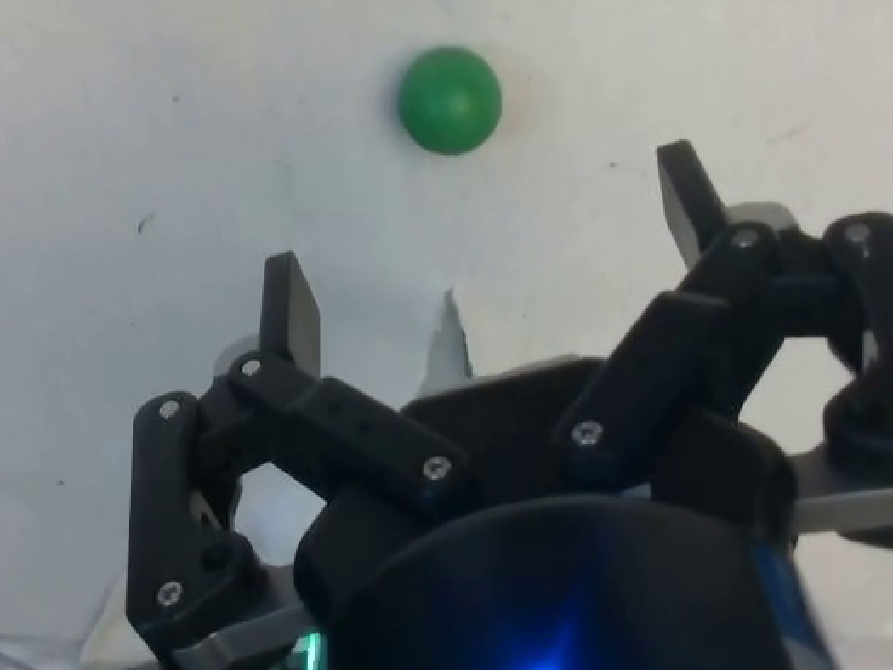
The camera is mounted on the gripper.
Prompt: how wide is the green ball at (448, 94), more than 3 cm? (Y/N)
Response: Y.

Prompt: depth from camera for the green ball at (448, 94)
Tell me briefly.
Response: In camera coordinates, the green ball at (448, 94) has a depth of 0.417 m.

